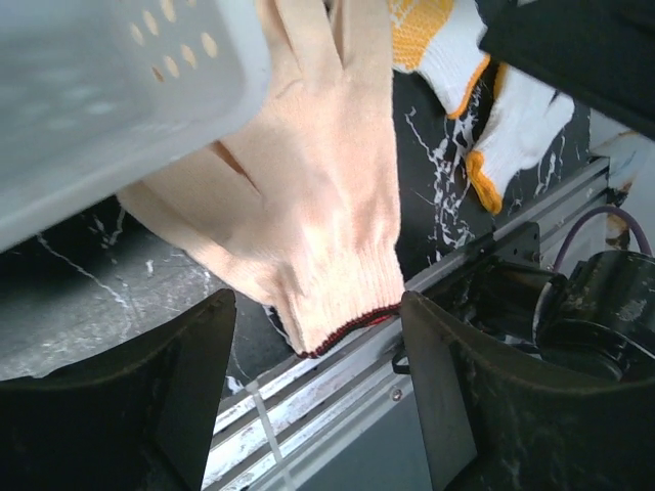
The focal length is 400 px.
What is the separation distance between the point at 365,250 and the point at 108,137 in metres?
0.14

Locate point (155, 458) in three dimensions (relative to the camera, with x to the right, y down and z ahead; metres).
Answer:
(-0.033, 0.042, 0.080)

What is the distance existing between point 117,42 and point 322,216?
0.12 metres

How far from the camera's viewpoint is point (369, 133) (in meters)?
0.22

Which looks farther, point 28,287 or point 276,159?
point 276,159

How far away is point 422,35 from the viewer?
0.26 meters

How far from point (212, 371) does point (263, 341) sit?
0.12m

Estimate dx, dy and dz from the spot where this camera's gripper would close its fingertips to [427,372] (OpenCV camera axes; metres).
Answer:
(0.031, 0.017, -0.035)

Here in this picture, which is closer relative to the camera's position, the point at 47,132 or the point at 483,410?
the point at 483,410

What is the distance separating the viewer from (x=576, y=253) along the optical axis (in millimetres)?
500

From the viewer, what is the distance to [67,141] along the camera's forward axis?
6.36 inches

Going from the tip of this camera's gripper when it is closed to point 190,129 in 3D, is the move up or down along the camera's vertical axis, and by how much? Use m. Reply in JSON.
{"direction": "up", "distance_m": 0.052}

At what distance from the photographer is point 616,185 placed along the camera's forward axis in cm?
51.9

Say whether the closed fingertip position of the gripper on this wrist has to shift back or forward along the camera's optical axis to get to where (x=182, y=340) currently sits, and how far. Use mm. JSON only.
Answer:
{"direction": "back", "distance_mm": 53}

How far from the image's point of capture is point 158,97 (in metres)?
0.17

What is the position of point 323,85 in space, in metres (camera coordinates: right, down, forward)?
(0.002, -0.085, 0.207)

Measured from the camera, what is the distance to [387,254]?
240 millimetres

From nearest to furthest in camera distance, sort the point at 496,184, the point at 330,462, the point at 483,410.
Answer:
the point at 483,410 < the point at 330,462 < the point at 496,184

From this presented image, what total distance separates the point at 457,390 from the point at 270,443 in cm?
20.2

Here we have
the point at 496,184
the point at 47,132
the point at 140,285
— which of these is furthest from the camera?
the point at 496,184

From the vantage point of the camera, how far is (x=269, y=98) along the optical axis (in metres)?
0.20

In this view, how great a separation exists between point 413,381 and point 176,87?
0.14 m

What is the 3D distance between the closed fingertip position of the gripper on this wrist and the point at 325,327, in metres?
0.09

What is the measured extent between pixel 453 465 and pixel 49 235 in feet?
0.55

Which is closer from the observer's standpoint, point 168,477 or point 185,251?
point 168,477

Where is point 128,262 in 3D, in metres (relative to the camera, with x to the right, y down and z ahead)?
(-0.088, 0.006, 0.184)

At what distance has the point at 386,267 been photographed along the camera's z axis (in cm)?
24.3
